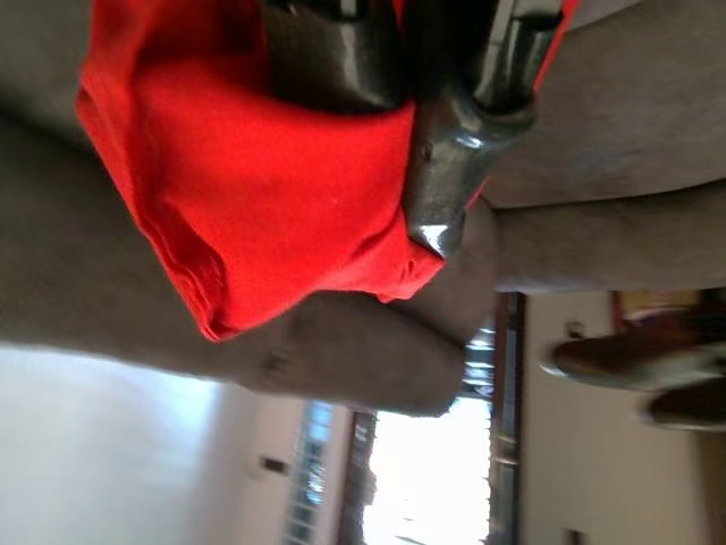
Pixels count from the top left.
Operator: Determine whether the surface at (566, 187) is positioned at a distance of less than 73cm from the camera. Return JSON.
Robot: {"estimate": false}
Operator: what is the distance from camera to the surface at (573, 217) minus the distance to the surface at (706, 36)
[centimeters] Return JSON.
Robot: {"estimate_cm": 42.6}
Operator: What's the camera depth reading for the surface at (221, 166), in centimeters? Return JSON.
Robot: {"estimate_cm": 6.0}
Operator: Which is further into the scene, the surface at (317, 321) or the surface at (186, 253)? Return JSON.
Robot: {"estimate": "surface at (317, 321)"}
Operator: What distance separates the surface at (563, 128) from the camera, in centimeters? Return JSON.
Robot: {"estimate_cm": 76.3}
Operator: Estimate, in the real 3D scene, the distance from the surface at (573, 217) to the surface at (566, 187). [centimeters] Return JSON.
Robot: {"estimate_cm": 10.7}
